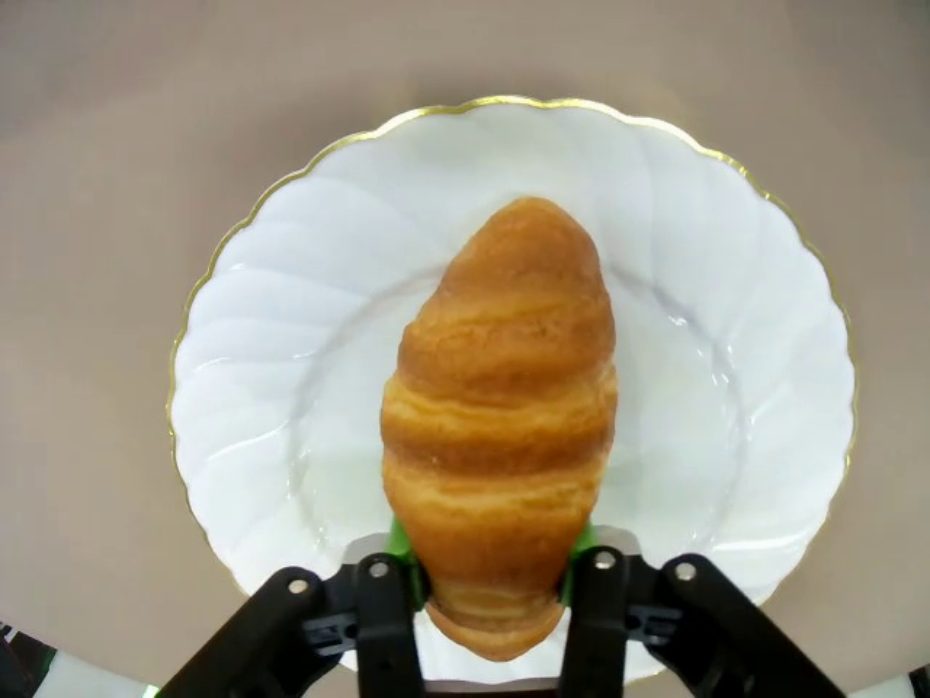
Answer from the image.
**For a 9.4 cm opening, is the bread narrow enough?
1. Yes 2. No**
1. Yes

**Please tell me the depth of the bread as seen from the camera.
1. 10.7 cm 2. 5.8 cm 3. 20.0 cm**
1. 10.7 cm

